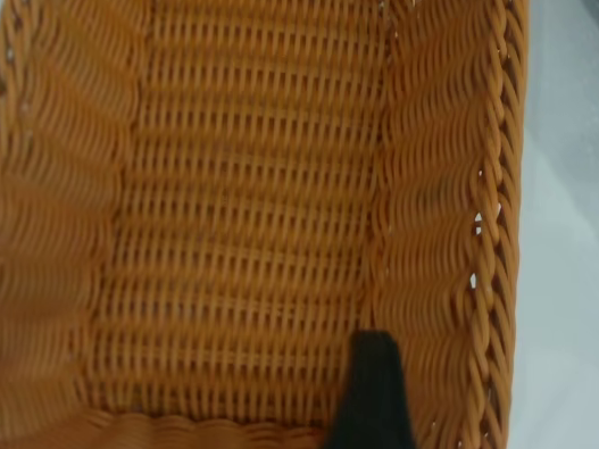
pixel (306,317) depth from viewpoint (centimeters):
35
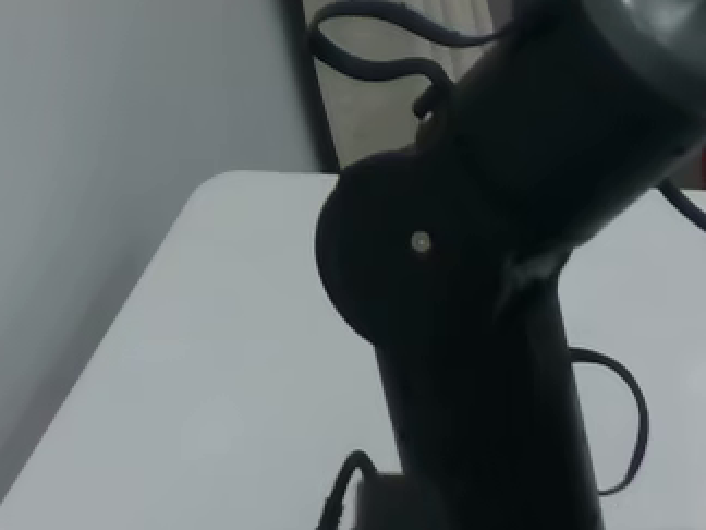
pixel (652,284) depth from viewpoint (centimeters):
88
